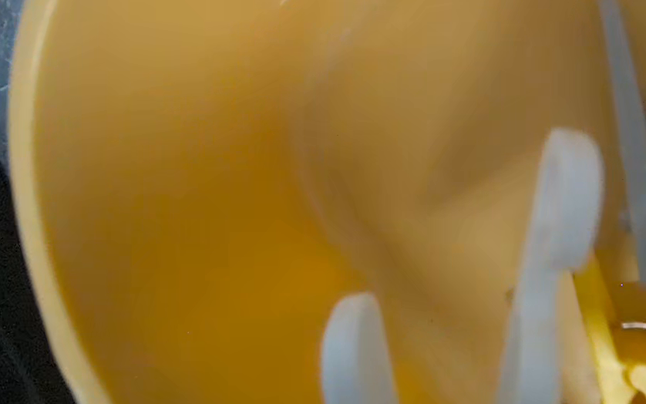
Guess how far pixel (111, 350) is from the lens. Measure in meters. 0.107 metres.
Guess how far pixel (349, 238) is from the lens. Measure in meters. 0.137 metres.
Guess how far pixel (628, 363) is from the lens. Measure in meters. 0.097 metres.
